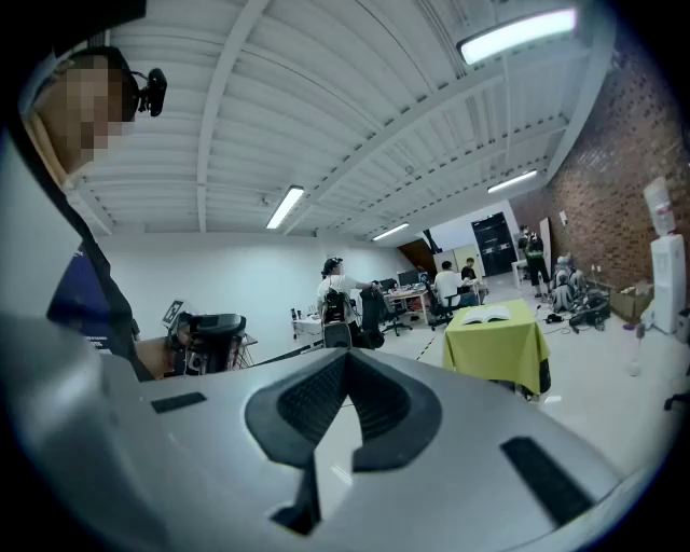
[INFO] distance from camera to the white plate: not found
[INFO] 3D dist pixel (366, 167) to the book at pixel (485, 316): 258 cm
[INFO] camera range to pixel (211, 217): 258 cm
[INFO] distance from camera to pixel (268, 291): 332 cm
